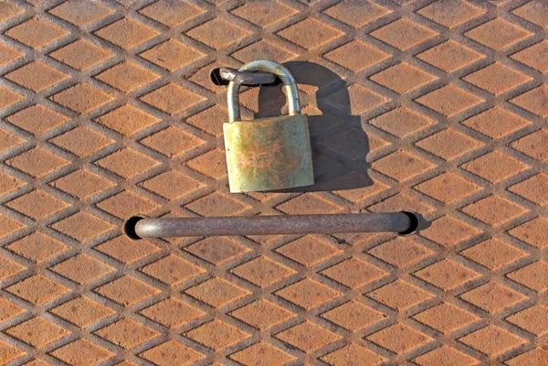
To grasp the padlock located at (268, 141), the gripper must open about 0.041 metres.
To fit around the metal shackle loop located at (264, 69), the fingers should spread 0.033 metres.
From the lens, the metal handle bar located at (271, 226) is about 0.246 metres away.
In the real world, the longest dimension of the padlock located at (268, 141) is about 0.062 metres.
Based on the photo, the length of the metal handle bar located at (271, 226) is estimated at 0.148 metres.
